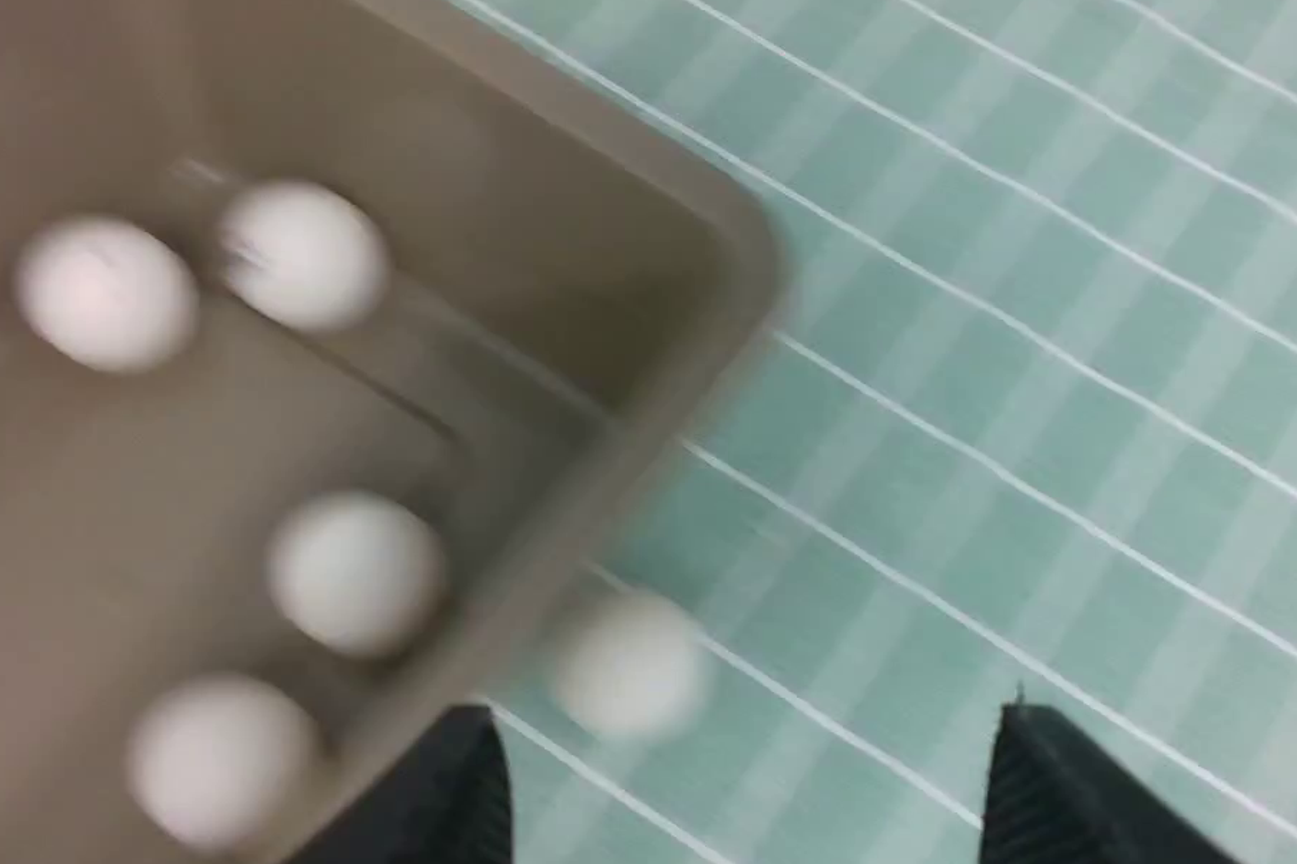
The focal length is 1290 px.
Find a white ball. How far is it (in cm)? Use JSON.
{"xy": [108, 301], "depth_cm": 34.3}
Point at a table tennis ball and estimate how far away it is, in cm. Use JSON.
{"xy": [222, 741], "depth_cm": 29.5}
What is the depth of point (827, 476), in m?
0.383
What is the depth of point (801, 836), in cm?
33.9
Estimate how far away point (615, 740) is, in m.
0.344
